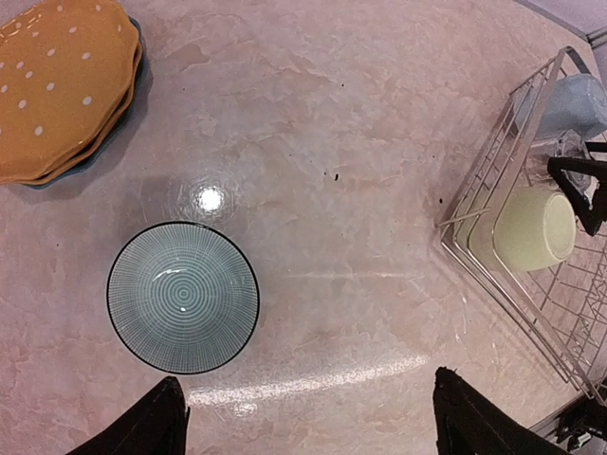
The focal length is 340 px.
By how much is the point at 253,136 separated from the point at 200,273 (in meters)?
0.131

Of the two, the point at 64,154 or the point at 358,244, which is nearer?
the point at 64,154

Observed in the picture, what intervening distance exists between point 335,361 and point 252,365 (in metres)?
0.079

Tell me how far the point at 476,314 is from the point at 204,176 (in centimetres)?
33.0

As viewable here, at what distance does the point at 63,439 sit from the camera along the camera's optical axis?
0.237m

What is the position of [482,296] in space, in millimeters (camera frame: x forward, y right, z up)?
(350, 208, -80)

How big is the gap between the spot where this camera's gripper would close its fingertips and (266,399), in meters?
0.229

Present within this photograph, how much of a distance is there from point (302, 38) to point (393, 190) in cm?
18.3

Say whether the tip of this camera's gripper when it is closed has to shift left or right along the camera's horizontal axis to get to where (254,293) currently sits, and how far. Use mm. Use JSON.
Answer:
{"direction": "left", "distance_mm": 37}

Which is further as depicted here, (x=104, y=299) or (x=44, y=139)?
(x=104, y=299)

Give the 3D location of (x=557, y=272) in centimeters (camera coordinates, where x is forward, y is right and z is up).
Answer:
(38.2, 36.1, -6.3)

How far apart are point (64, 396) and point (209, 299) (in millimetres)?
195

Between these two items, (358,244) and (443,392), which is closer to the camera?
(443,392)

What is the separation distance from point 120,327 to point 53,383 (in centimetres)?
14.3

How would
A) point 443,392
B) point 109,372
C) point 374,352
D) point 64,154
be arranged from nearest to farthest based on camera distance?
point 443,392
point 64,154
point 109,372
point 374,352

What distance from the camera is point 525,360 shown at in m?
0.371

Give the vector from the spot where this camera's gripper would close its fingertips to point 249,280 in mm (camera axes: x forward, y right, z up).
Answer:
(141, -40, 14)

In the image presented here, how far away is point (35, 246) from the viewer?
244 mm

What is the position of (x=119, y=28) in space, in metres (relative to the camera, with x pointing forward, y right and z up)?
(0.227, -0.163, 0.175)

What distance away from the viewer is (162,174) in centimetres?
27.5

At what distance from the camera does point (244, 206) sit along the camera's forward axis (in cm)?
29.2

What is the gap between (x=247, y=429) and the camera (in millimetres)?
285

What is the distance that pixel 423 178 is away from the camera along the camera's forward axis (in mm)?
334

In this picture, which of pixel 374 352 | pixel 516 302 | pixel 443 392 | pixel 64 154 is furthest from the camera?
pixel 516 302

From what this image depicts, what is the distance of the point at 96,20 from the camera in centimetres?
22.4

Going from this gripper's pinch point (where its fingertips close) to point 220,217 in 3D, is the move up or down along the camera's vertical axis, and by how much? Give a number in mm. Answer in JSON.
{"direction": "up", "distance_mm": 60}

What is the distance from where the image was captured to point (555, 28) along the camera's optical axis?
0.426 m
